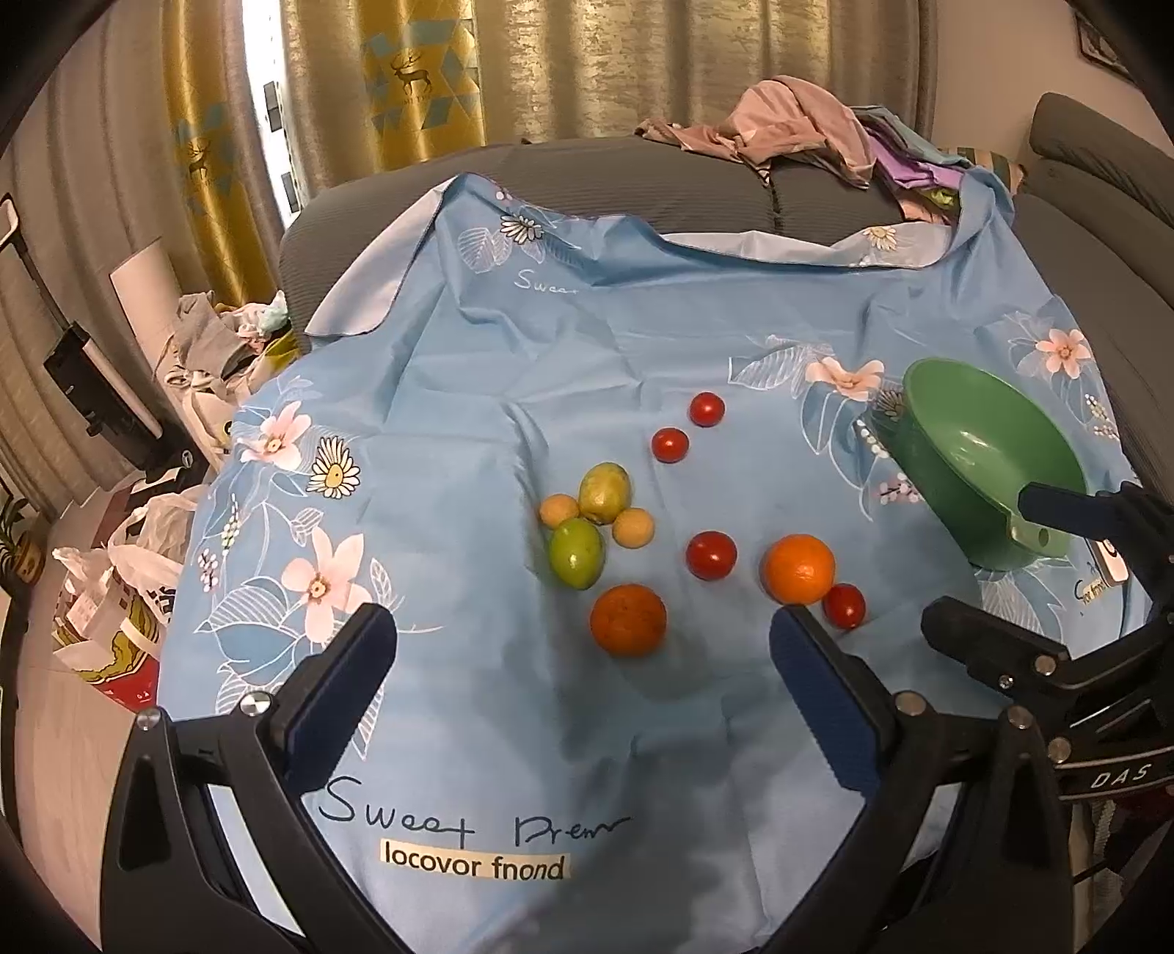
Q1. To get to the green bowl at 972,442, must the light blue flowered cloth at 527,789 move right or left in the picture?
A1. right

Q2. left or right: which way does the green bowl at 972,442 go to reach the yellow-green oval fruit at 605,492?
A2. left

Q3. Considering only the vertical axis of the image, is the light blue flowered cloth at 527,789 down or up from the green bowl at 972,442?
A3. down

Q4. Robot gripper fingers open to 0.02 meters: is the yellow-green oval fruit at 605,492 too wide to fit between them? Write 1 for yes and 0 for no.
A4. 1

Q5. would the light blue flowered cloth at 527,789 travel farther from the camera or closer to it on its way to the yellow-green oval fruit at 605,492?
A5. farther

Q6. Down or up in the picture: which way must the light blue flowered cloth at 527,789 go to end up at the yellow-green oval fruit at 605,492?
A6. up

